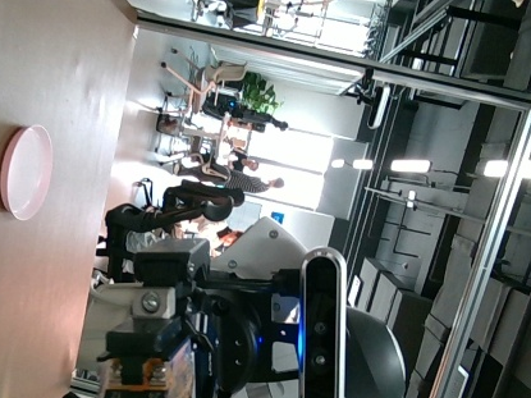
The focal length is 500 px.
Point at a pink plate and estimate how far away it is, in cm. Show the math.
Location: (30, 154)
Opposite edges: (18, 217), (33, 125)
Size in the image = √((33 - 18)² + (217 - 125)²) = 93 px
Real size ≈ 18.0 cm
Distance from the camera = focal length · real size / size in the image = 500 · 18.0 / 93 = 96.8 cm
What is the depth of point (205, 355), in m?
0.358
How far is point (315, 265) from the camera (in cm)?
35.9
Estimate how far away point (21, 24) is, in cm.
83.0
